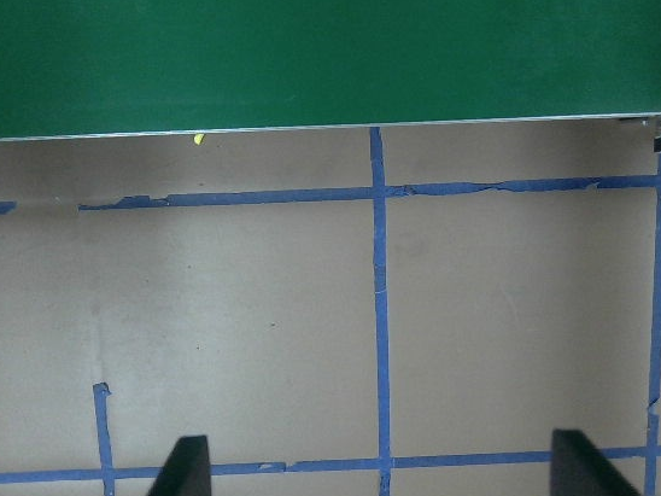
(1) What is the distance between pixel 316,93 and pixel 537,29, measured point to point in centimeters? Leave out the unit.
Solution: 15.8
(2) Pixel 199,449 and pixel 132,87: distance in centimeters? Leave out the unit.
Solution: 31.1
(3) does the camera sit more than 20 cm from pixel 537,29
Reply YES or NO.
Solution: YES
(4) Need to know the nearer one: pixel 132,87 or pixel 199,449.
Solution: pixel 199,449
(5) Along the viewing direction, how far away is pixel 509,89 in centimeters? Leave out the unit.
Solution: 38.4
